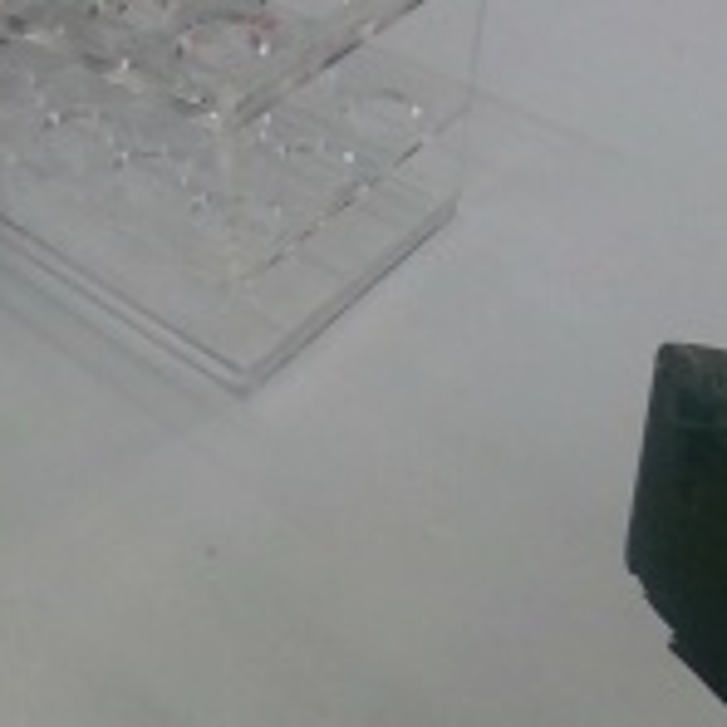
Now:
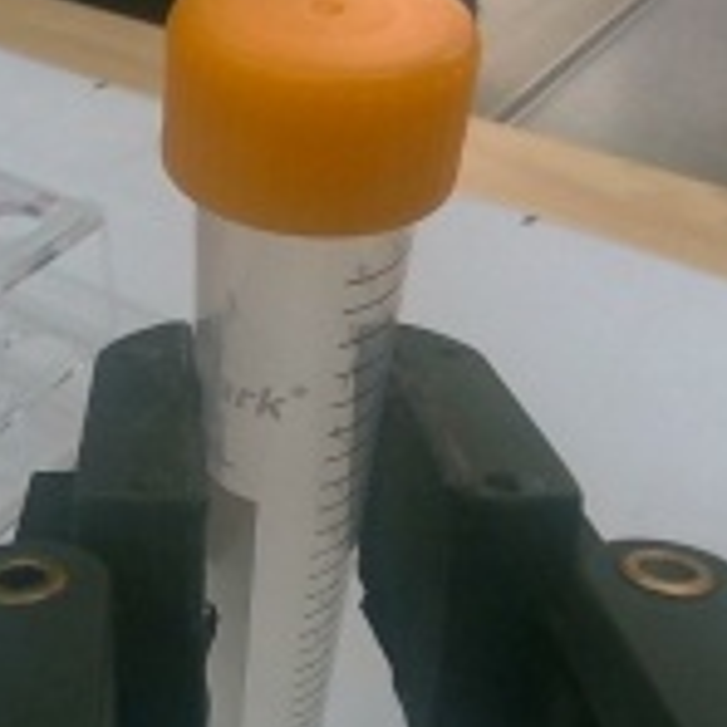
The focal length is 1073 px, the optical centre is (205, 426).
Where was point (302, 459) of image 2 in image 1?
moved
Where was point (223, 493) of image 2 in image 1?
moved
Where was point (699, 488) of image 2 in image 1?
out of view
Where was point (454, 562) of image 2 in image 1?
on the gripper
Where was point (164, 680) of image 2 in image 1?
on the gripper
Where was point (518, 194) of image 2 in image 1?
out of view
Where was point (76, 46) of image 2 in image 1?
out of view
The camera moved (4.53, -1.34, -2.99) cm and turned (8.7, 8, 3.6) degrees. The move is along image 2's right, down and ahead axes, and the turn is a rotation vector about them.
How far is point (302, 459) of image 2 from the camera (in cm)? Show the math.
Same point in image 1: it moved, so can't triangulate
Depth ≈ 8.0 cm
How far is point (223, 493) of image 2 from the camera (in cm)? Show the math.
Same point in image 1: it moved, so can't triangulate
Depth ≈ 8.6 cm
